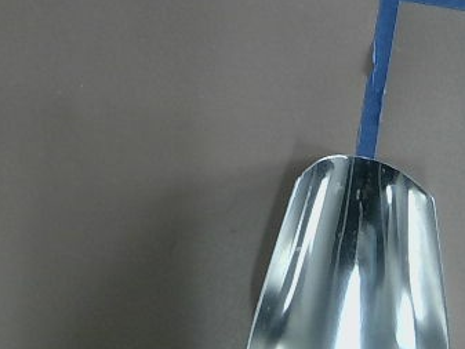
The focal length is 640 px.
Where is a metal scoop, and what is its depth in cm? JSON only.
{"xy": [349, 341], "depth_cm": 30.8}
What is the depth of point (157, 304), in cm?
33.4
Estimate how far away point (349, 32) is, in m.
0.334
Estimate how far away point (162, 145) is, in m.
0.334
